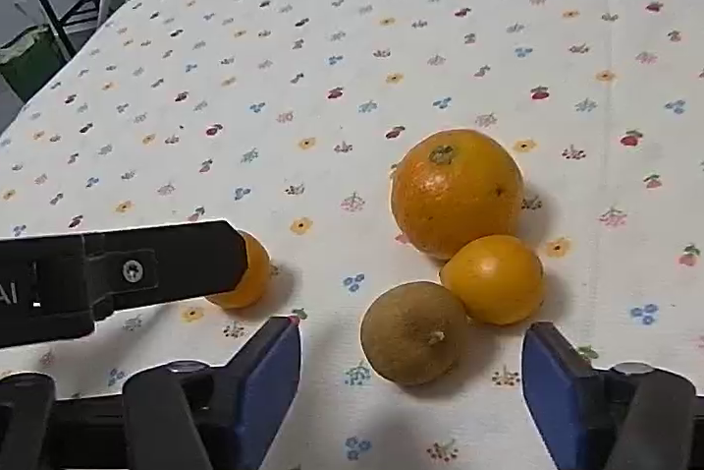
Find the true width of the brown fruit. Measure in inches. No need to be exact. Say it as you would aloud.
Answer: one inch
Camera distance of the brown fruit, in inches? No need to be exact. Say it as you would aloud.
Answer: seven inches
